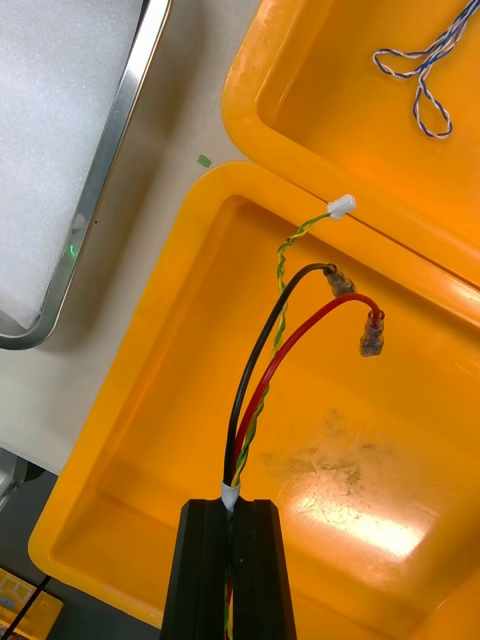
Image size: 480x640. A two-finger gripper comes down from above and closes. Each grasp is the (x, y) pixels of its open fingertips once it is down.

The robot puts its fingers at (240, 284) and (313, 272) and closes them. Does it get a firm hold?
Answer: No

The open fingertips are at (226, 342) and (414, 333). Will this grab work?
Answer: Yes

